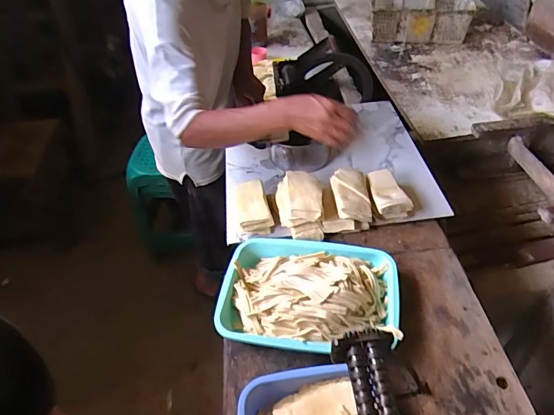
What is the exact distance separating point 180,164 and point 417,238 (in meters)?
0.75

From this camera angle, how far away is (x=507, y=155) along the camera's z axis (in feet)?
4.91

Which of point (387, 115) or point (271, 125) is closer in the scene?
point (271, 125)

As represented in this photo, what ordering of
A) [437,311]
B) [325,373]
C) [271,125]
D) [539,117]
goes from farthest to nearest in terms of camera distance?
[539,117] > [271,125] > [437,311] > [325,373]

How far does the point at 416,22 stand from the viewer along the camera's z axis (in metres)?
1.90

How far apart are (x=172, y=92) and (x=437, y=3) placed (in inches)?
72.20

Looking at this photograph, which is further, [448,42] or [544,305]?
[448,42]

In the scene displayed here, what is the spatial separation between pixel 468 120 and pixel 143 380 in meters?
1.63

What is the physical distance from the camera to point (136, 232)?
1.91 m

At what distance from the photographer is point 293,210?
822mm

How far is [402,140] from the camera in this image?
43.10 inches

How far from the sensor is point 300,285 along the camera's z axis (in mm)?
723

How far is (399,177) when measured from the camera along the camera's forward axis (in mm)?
1007

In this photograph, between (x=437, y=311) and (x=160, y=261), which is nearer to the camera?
(x=437, y=311)

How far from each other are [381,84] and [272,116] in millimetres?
1098

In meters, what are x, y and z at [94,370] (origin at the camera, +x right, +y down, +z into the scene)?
(-0.777, 0.697, 1.836)

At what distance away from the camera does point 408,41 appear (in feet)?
6.38

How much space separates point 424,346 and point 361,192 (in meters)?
0.33

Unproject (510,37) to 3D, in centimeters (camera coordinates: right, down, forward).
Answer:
(112.2, -81.9, 194.1)

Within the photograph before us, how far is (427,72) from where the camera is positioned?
176.7cm

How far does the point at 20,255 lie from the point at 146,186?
2.585 feet

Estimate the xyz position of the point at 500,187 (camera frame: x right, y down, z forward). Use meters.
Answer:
(0.815, -0.075, 1.475)

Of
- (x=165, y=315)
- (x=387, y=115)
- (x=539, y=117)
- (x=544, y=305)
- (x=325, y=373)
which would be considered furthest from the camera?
(x=165, y=315)
